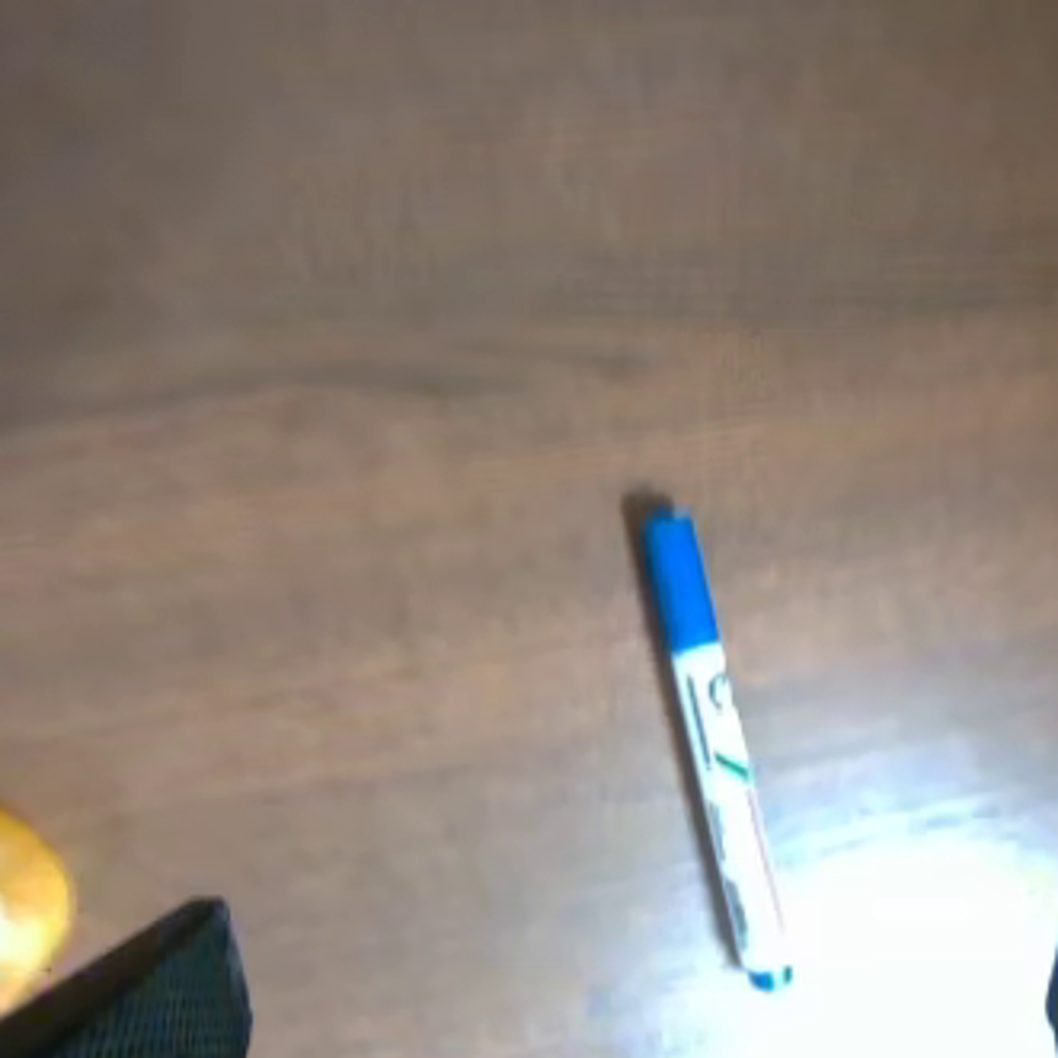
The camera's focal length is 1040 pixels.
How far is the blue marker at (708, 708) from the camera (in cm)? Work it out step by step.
Real span ~ 14.1 cm
Edges: (663, 511), (773, 988)
Span in pixels = sqrt((773 - 663)**2 + (988 - 511)**2) = 490 px
Depth = focal length * real span / span in pixels = 1040 * 14.1 / 490 = 29.9 cm
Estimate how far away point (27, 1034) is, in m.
0.067
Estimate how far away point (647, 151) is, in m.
0.307
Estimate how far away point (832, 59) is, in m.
0.321
